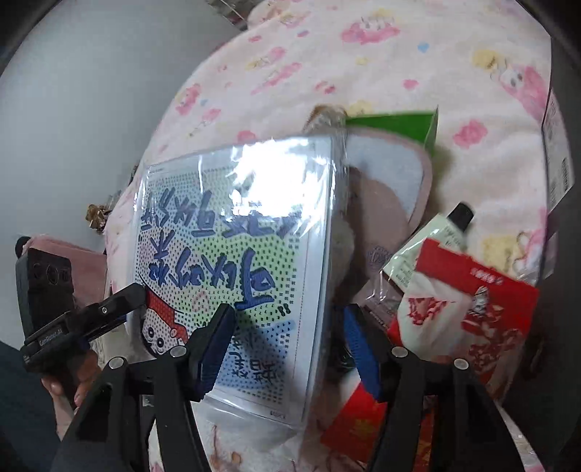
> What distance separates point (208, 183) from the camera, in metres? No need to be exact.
0.14 metres from the camera.
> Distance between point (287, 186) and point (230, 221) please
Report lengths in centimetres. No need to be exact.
About 4 centimetres.
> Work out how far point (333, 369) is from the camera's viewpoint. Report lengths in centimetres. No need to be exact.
Around 12 centimetres.
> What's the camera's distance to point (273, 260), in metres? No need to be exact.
About 0.11 metres from the camera.
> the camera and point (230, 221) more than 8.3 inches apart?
nope
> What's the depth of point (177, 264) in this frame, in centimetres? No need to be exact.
About 14 centimetres from the camera.
